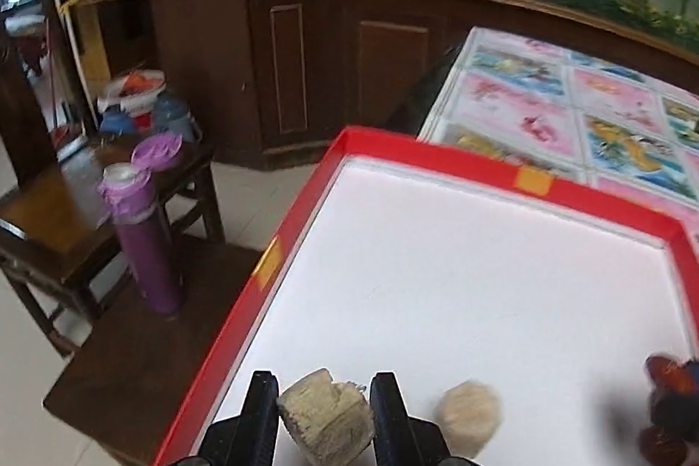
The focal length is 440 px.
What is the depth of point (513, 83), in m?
0.465
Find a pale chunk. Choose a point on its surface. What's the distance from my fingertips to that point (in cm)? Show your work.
Where the fingertips would meet: at (323, 385), depth ≈ 13.1 cm
Pale chunk: at (327, 421), depth ≈ 10.6 cm
Forward = object depth - fingertip depth = 10.6 - 13.1 = -2.5 cm
Right of the fingertips ≈ 0.1 cm
Down from the fingertips ≈ 0.3 cm
Total distance = √(forward² + right² + down²) = √((-2.5)² + 0.1² + 0.3²) = 2.5 cm
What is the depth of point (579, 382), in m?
0.188
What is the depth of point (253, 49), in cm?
133.2
